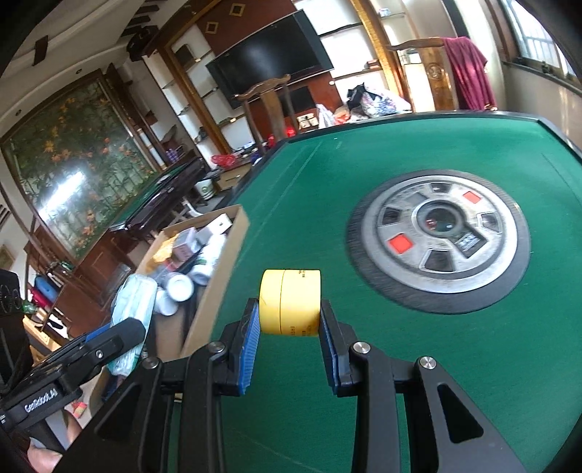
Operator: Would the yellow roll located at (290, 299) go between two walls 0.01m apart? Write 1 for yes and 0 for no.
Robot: 0
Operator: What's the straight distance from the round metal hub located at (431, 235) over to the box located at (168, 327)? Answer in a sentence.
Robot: As the crow flies, the round metal hub located at (431, 235) to the box located at (168, 327) is 0.347m.
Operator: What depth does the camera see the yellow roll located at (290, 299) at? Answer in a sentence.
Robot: In camera coordinates, the yellow roll located at (290, 299) has a depth of 0.111m.
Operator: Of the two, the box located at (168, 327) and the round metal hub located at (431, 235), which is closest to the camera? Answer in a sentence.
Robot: Out of the box located at (168, 327) and the round metal hub located at (431, 235), closest to the camera is the round metal hub.
